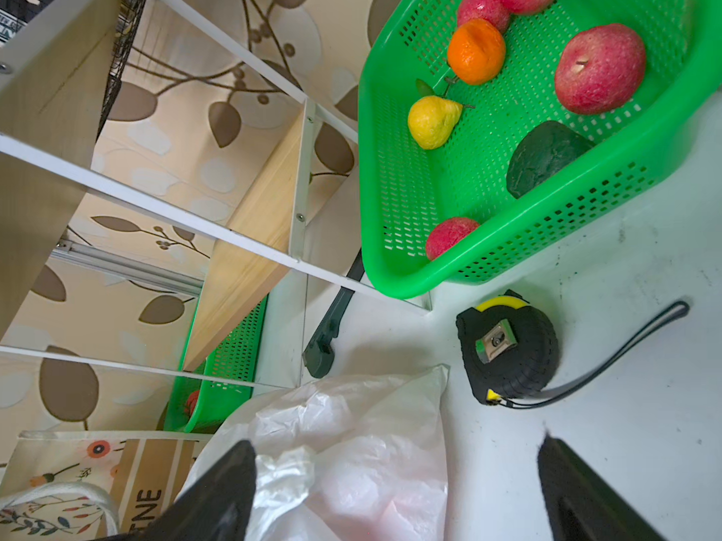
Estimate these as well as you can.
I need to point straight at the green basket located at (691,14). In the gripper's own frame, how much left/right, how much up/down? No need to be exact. It's 14 centimeters right and 12 centimeters up in the gripper's frame.
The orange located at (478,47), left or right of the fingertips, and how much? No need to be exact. 9 centimeters right, roughly.
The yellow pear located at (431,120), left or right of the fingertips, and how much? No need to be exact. 4 centimeters right, roughly.
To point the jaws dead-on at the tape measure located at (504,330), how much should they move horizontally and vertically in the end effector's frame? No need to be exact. The in-plane displacement from the gripper axis to the tape measure located at (504,330) amounts to 8 centimeters right and 6 centimeters down.
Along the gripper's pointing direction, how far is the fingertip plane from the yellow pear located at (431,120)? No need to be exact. 35 centimeters along the approach axis.
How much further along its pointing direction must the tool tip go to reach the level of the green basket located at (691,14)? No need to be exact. The green basket located at (691,14): 13 centimeters.
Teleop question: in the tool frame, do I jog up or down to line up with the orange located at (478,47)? In the gripper frame, the vertical direction toward the orange located at (478,47) is up.
